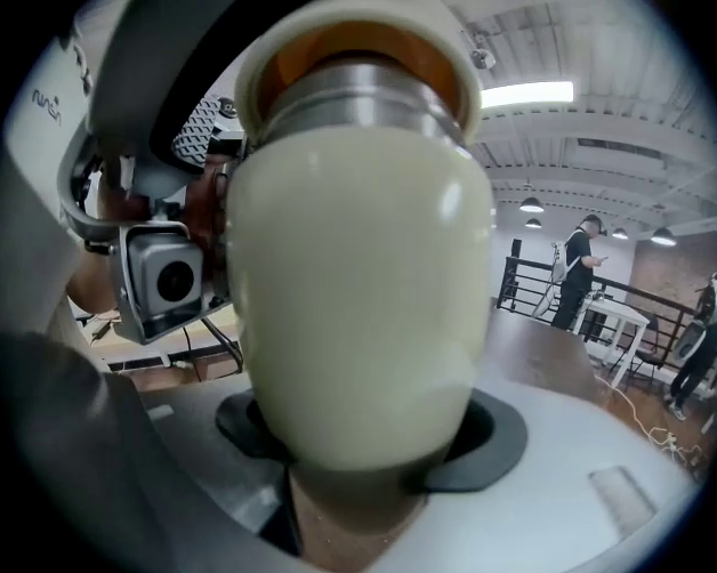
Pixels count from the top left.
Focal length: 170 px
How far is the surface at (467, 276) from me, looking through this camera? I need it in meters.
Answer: around 0.057 metres
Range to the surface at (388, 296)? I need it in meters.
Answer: around 0.055 metres
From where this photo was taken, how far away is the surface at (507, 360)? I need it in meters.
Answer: around 0.419 metres
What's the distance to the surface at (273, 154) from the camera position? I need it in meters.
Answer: around 0.057 metres
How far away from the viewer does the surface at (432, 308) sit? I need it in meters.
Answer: around 0.056 metres
